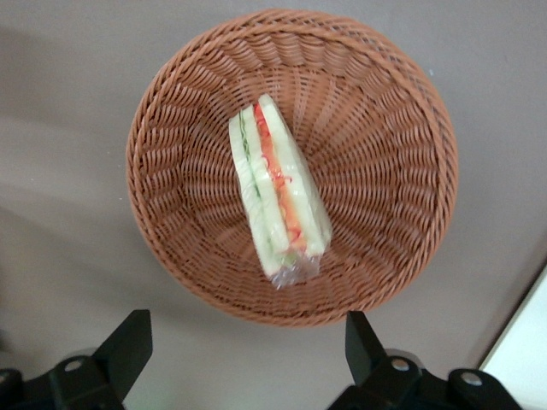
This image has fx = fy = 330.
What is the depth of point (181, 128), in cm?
31.6
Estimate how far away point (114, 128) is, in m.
0.342
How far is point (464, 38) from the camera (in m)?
0.282
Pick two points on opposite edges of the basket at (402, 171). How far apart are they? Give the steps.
Actual span ≈ 28.4 cm
Opposite edges: (127, 158), (457, 179)
Span in pixels = √((457 − 127)² + (179 − 158)²) = 331 px
